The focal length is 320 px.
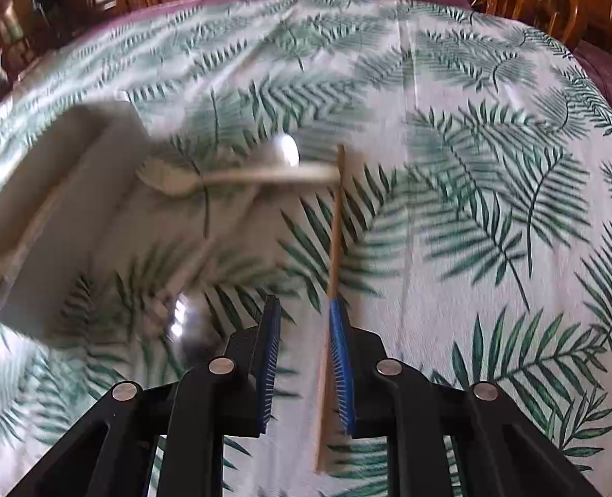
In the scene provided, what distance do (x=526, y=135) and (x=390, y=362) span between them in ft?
0.85

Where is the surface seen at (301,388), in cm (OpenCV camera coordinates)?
(-0.2, 7.0, 14.7)

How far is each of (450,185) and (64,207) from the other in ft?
0.87

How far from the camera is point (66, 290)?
181 millimetres

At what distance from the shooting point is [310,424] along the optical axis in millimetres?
138

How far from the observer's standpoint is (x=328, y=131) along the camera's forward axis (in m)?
0.24

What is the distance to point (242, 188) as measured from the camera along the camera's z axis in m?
0.22

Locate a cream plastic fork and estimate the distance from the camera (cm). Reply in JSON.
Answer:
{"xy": [224, 177], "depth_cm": 22.0}

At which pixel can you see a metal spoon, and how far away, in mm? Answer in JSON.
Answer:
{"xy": [283, 152], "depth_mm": 203}

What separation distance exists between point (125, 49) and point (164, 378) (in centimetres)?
57.6

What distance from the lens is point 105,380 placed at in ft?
0.50

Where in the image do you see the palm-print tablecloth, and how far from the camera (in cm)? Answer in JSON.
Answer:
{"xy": [512, 170], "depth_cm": 20.3}

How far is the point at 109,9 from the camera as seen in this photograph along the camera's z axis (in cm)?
106.4

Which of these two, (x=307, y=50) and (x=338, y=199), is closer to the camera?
(x=338, y=199)

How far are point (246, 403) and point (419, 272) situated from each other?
13.0 centimetres

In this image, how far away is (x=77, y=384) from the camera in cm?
15.1

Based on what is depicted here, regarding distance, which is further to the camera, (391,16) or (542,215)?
(391,16)

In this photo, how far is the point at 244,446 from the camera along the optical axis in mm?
134

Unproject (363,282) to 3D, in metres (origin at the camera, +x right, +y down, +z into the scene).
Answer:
(0.032, 0.019, 0.173)

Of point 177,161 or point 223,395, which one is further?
point 177,161
